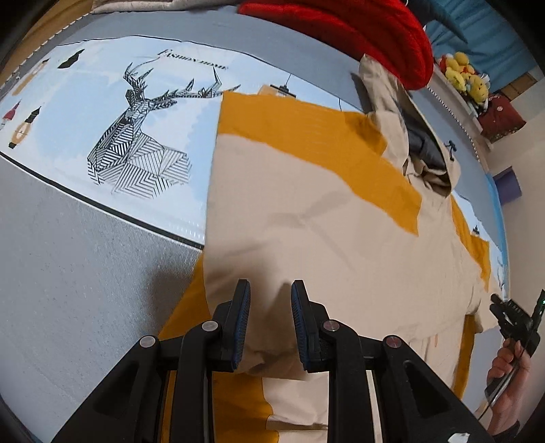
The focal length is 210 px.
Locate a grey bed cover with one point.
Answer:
(68, 272)

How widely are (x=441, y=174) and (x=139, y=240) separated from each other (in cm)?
43.5

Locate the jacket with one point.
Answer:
(306, 218)

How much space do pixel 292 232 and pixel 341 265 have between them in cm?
5.4

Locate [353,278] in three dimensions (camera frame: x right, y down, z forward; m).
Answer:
(0.074, 0.042, 0.177)

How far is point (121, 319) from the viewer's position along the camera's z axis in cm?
12.6

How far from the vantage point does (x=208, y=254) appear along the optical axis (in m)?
0.143

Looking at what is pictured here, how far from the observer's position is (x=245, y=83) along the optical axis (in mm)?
232

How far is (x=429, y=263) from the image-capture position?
23.7cm

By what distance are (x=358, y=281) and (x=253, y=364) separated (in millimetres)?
118

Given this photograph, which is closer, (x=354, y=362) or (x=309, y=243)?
(x=354, y=362)

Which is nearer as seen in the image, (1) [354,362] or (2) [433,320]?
(1) [354,362]

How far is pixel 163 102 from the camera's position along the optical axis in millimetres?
186

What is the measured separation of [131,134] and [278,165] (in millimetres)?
159

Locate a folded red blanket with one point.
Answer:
(358, 30)

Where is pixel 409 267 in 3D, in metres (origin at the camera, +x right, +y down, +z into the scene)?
(0.170, 0.044, 0.215)

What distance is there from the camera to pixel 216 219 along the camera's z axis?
5.98 inches

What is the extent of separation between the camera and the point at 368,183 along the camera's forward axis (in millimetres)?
203

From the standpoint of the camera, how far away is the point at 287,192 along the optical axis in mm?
168

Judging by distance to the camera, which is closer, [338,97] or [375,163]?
[375,163]
